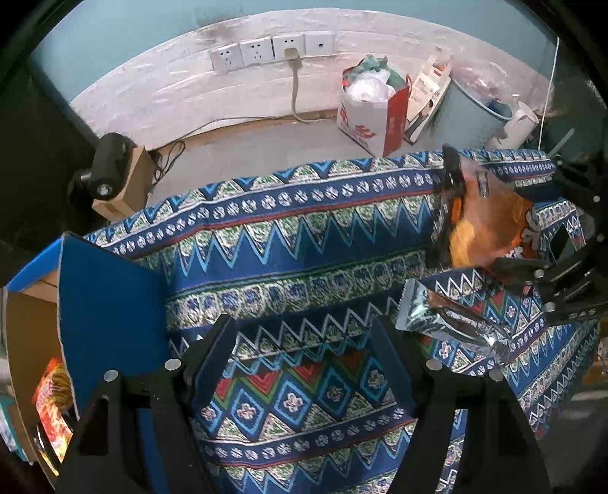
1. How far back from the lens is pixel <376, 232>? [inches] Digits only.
8
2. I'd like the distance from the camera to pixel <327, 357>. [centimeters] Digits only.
17
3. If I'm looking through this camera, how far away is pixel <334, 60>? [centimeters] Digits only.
49
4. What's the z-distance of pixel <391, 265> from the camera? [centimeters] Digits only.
19
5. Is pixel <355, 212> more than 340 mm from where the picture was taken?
No
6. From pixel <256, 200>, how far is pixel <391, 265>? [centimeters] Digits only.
13
